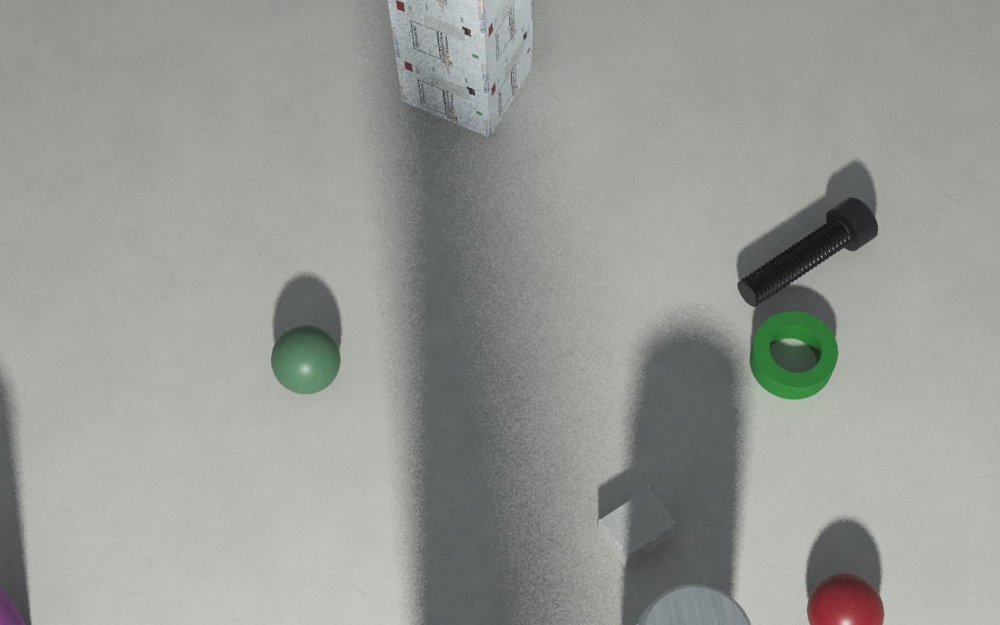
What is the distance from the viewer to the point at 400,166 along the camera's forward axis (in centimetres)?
100.7

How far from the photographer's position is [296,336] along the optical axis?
90.7cm

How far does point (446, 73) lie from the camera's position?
969mm

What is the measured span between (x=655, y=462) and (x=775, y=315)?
12.0 cm

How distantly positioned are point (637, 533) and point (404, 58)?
1.134 feet

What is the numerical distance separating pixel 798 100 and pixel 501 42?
0.716ft

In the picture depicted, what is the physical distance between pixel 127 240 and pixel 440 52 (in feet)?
0.794

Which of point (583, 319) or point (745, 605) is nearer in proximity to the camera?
point (745, 605)

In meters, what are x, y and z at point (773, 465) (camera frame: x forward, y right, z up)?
(0.908, 0.167, -0.093)

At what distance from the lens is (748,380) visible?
0.933 m

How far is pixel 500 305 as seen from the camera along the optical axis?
0.959m

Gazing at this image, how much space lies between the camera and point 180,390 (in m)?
0.939

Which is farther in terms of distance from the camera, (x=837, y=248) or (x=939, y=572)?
(x=837, y=248)

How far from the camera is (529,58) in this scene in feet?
3.359

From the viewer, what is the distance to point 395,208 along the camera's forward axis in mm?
993

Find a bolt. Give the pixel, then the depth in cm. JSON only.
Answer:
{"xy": [812, 250], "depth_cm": 94.4}

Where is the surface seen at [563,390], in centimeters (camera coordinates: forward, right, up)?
(93.3, 4.0, -4.9)
